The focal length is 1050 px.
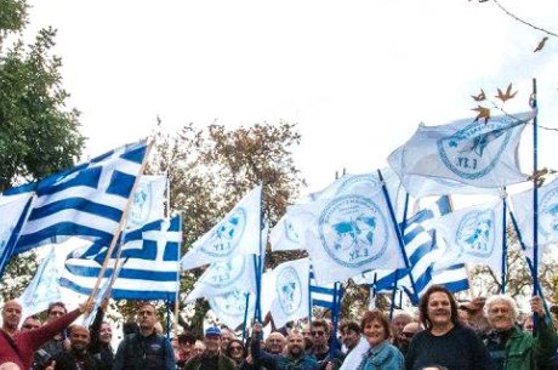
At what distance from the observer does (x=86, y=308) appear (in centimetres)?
1013

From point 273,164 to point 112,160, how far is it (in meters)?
24.1

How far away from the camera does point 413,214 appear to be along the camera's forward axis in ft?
50.1

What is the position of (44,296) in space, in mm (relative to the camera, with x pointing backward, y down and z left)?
(-16993, 1828, 3840)

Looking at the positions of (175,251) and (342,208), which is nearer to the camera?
(342,208)

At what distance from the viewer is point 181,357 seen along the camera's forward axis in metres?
15.1

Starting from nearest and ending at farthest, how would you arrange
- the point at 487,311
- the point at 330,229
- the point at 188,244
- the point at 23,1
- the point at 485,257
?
the point at 487,311 → the point at 330,229 → the point at 485,257 → the point at 23,1 → the point at 188,244

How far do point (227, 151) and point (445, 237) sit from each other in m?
19.9

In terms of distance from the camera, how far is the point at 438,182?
1089 centimetres

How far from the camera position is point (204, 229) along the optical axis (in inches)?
1289

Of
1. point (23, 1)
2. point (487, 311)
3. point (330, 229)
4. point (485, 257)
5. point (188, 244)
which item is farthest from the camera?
point (188, 244)

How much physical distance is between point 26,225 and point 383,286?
26.6ft

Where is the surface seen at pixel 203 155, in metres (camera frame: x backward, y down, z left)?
(-34.69, -0.96, 2.50)

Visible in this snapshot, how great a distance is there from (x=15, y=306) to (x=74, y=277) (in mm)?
5399

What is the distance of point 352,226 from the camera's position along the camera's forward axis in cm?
1215

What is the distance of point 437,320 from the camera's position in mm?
8222

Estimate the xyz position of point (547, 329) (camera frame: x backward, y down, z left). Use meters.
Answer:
(-8.49, 1.14, -2.11)

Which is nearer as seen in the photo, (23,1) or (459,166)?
(459,166)

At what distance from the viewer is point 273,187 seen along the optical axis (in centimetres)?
3445

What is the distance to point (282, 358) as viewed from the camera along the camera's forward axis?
12.3 metres

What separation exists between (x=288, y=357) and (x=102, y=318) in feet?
7.54

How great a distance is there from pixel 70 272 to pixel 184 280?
16818 millimetres

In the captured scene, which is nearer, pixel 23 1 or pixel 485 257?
pixel 485 257
